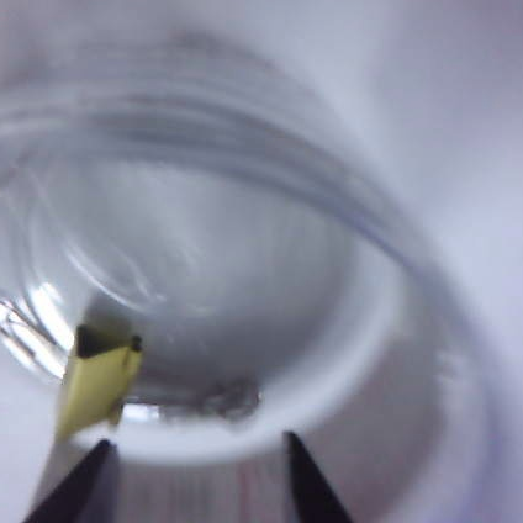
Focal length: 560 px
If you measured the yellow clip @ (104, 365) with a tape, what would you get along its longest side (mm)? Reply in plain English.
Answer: Taking its longest dimension, the yellow clip @ (104, 365) measures about 23mm.
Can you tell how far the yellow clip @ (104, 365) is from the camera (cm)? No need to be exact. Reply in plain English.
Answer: In this image, the depth of the yellow clip @ (104, 365) is roughly 13cm.
